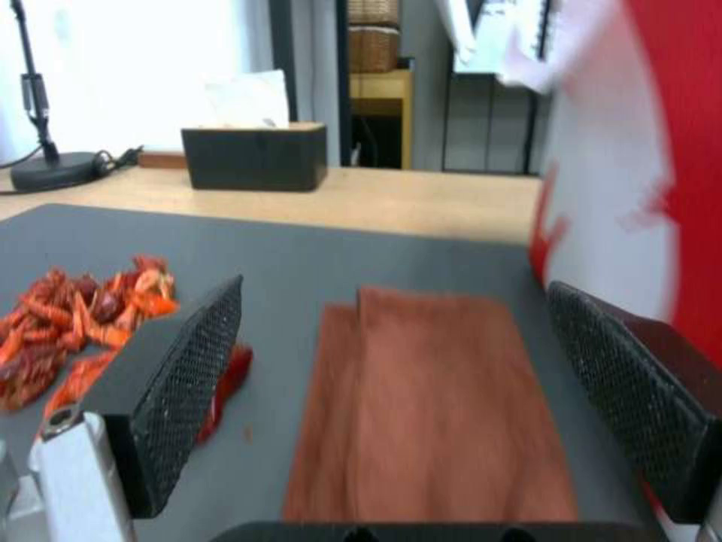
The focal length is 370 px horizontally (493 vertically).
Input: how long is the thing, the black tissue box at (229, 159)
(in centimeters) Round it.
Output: 24
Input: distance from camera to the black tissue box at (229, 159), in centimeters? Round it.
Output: 60
